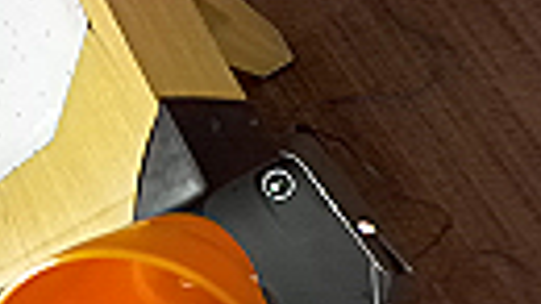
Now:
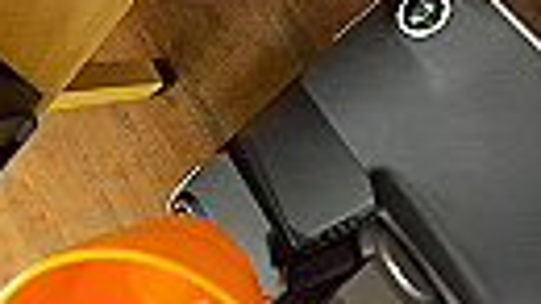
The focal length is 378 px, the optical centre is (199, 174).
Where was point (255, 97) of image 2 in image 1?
hidden
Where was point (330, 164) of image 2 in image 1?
hidden
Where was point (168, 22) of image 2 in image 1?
hidden
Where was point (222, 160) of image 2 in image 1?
hidden
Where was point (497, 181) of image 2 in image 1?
[328, 301]
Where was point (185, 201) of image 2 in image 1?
hidden
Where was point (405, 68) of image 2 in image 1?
[272, 220]
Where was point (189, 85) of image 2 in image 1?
hidden
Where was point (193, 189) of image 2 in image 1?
hidden
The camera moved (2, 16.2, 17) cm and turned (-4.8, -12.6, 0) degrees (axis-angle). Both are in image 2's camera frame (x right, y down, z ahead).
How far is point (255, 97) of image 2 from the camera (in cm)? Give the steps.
In image 1: hidden, so can't triangulate
Depth ≈ 92.8 cm
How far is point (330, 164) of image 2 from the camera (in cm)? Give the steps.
In image 1: hidden, so can't triangulate
Depth ≈ 59.9 cm
